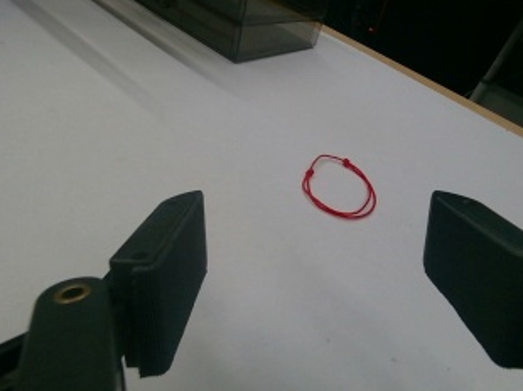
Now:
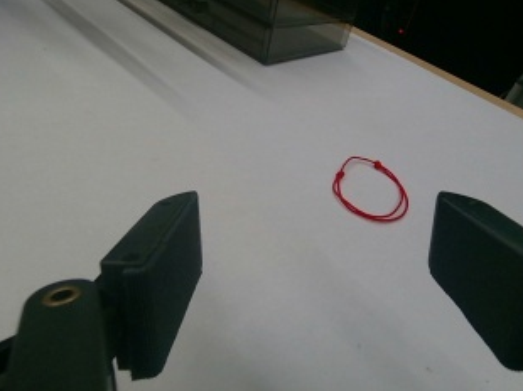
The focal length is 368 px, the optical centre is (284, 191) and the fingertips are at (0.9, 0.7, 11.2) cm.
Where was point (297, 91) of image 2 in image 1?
[268, 90]
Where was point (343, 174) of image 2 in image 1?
[313, 172]
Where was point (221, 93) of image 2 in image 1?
[191, 91]
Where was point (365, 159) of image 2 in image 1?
[334, 157]
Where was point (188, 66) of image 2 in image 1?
[156, 63]
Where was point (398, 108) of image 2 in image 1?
[367, 107]
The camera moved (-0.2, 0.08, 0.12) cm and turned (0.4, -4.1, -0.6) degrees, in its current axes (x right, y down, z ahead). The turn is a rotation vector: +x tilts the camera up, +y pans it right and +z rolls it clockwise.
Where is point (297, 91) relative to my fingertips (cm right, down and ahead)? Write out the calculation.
Same point in image 1: (268, 90)
Lens distortion: small
Corrected for the turn = (268, 90) rotated by (-0.4, 4.1, 0.6) degrees = (295, 93)
Shift in x = 295 - 297 = -2 px, too small to triangulate
Depth: about 32.1 cm
Right of the camera = (x - centre x) * depth / focal length = (297 - 284) * 32.1 / 368 = 1.1 cm
Down from the camera = (y - centre y) * depth / focal length = (91 - 191) * 32.1 / 368 = -8.7 cm
From the fingertips = (right, down, depth) - fingertips = (1.1, -8.7, 32.1) - (0.9, 0.7, 11.2) = (0.2, -9.4, 20.9) cm
Would closing now pinch that exact spot? no
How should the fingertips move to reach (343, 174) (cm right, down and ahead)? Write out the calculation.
Same point in image 1: (313, 172)
Lens distortion: small
Corrected for the turn = (313, 172) rotated by (-0.4, 4.1, 0.6) degrees = (340, 175)
Shift in x = 340 - 343 = -3 px, too small to triangulate
Depth: about 24.3 cm
Right of the camera = (x - centre x) * depth / focal length = (343 - 284) * 24.3 / 368 = 3.9 cm
Down from the camera = (y - centre y) * depth / focal length = (174 - 191) * 24.3 / 368 = -1.1 cm
From the fingertips = (right, down, depth) - fingertips = (3.9, -1.1, 24.3) - (0.9, 0.7, 11.2) = (3.0, -1.8, 13.1) cm
Would closing now pinch that exact spot? no
